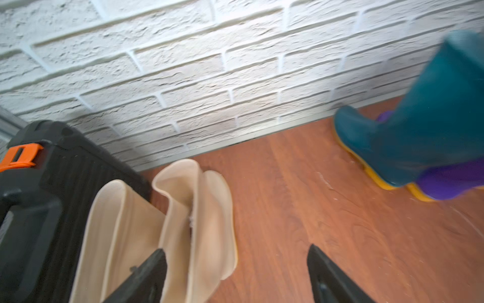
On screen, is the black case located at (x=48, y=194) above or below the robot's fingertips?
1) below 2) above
2
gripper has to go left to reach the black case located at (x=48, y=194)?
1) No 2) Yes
2
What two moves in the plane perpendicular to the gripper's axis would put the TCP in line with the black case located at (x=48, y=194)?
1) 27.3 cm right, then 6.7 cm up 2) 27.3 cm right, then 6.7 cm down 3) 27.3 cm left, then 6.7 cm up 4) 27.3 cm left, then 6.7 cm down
4
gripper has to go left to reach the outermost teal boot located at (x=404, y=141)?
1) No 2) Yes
1
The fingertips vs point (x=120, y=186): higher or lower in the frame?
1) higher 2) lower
2
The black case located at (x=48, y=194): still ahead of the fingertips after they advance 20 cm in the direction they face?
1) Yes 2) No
2
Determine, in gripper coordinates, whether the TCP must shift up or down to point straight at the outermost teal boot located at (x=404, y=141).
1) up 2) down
2
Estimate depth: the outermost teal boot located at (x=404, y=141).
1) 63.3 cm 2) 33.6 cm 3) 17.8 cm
2
